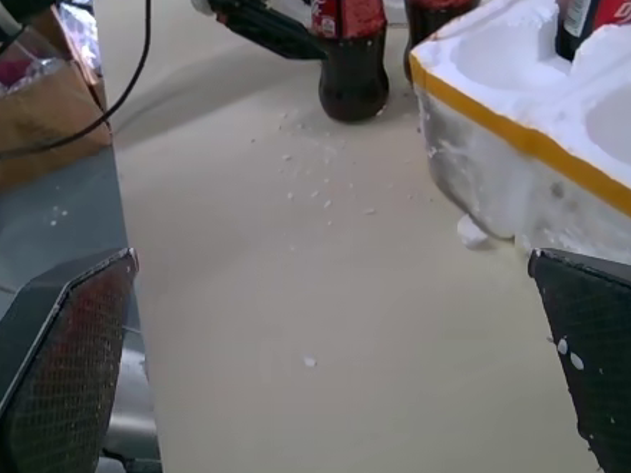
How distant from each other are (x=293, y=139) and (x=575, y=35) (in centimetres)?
20.7

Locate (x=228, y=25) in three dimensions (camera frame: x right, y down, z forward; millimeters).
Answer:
(-67, -165, 432)

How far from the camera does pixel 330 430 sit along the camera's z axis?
303 mm

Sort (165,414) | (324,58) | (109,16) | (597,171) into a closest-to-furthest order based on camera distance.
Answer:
(597,171), (165,414), (324,58), (109,16)

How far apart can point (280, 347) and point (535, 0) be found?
0.880 feet

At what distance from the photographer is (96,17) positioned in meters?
0.636

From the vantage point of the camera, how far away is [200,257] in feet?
1.277

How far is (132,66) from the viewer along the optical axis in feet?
1.830

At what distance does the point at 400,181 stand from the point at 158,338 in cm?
20.1

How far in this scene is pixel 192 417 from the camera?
0.315 m

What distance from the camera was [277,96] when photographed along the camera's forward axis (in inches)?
19.53

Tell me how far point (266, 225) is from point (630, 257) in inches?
8.74

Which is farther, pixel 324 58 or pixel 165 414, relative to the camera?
pixel 324 58

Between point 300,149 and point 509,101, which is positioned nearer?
point 509,101

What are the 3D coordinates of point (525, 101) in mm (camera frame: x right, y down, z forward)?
(104, -68, 293)

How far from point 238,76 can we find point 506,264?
11.81 inches

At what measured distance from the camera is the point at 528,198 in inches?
11.92

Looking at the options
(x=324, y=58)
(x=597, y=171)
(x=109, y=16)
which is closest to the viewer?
(x=597, y=171)

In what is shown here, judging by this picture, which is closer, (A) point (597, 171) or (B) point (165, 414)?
(A) point (597, 171)

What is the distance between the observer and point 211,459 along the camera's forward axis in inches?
11.77

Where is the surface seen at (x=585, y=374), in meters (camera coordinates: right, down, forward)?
(0.040, 0.021, 0.090)

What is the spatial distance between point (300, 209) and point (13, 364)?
34.9cm

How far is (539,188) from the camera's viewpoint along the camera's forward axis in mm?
292
